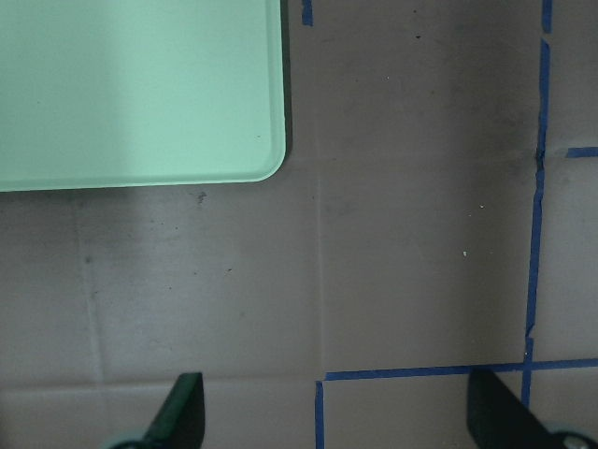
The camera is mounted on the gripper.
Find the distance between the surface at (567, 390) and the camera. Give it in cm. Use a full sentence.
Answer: The surface at (567, 390) appears at a camera distance of 50.2 cm.
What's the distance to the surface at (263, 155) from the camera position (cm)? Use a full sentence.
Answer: The surface at (263, 155) appears at a camera distance of 44.5 cm.
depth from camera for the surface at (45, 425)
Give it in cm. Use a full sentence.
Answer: The range from the camera to the surface at (45, 425) is 49.5 cm.
